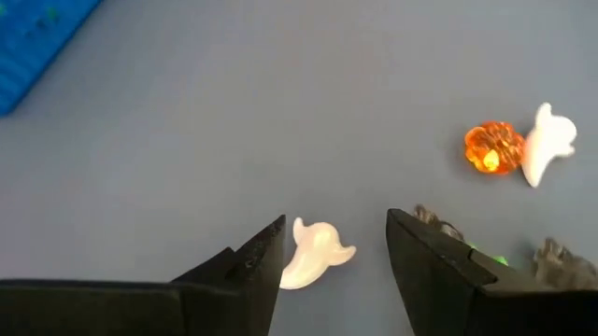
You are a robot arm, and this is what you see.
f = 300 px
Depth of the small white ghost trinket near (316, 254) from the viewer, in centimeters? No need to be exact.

12 cm

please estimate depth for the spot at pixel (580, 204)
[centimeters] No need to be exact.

13 cm

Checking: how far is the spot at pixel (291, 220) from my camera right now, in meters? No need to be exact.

0.13 m

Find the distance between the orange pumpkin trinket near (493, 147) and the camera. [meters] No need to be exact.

0.13 m

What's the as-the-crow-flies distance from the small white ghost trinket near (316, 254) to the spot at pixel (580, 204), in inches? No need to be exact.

5 in

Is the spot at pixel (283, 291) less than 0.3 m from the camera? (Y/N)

Y

